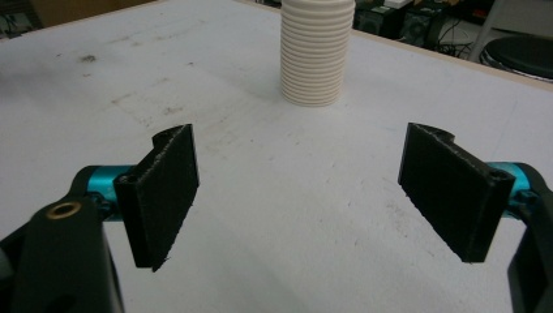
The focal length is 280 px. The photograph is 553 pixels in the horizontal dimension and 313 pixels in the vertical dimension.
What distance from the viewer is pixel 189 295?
6.77 inches

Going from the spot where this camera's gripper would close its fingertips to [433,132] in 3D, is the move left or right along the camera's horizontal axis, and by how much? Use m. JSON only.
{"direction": "right", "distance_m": 0.045}

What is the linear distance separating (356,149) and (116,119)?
252mm

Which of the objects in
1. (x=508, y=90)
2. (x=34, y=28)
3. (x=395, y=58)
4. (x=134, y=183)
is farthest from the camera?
(x=34, y=28)

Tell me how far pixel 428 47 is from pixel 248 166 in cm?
177.9

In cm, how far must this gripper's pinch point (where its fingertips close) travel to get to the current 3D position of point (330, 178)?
13.4

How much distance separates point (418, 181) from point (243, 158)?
0.578 feet

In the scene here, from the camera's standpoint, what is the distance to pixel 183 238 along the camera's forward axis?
20.0 cm

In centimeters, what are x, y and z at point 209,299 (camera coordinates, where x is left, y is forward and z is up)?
(4.0, 17.0, -8.7)

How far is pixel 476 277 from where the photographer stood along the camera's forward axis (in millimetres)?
179

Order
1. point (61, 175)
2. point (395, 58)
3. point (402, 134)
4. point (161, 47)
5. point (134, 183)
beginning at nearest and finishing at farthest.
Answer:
1. point (134, 183)
2. point (61, 175)
3. point (402, 134)
4. point (395, 58)
5. point (161, 47)

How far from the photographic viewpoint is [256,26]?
503mm

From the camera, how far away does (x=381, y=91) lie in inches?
13.39

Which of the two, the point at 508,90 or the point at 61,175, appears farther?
the point at 508,90

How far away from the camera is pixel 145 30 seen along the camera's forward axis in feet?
1.622

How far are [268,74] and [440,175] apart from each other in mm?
310

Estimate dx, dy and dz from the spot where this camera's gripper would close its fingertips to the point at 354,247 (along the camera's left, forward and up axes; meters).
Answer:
(-0.045, 0.082, -0.056)

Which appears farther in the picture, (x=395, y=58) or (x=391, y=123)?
(x=395, y=58)

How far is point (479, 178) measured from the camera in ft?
0.245

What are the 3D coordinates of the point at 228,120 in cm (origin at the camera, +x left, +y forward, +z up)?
(5.0, 30.0, 3.7)

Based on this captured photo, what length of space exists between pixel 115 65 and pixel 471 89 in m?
0.469

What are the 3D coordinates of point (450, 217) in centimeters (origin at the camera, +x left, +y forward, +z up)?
(-5.3, 8.6, -1.9)

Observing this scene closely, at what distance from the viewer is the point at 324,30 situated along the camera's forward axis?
261mm

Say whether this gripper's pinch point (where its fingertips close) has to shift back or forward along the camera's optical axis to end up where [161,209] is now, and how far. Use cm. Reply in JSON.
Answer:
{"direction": "back", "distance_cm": 3.2}

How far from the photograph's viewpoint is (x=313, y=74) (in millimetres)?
290

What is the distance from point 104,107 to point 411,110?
0.344 meters

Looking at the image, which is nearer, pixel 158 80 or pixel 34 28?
pixel 158 80
